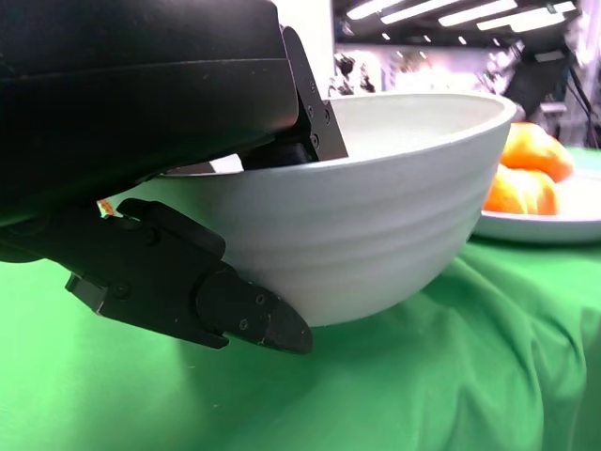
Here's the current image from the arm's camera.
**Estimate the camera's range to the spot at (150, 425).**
13.0 centimeters

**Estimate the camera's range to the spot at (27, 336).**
18.3 centimeters

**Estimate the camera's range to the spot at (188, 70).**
7.4 centimeters

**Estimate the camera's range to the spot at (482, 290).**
19.4 centimeters

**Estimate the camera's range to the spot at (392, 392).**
14.0 centimeters

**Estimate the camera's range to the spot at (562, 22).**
166.5 centimeters

